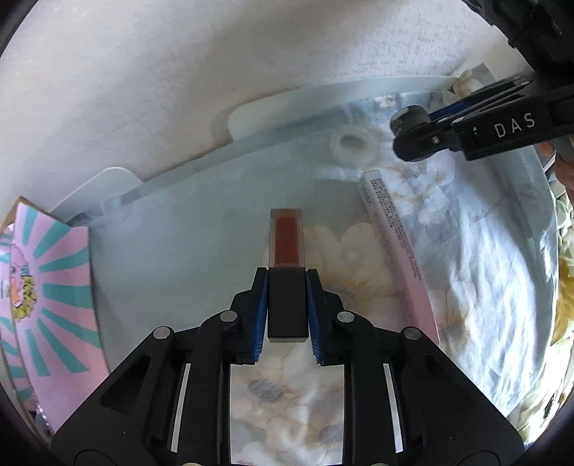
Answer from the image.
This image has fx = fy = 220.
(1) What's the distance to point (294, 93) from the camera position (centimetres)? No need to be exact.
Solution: 17 centimetres
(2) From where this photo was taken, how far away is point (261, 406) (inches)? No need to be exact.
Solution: 5 inches
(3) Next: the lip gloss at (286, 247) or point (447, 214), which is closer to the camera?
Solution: the lip gloss at (286, 247)
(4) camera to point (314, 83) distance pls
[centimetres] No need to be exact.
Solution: 16 centimetres
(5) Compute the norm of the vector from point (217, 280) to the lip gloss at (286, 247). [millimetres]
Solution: 78 millimetres
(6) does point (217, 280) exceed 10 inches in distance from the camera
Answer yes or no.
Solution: no
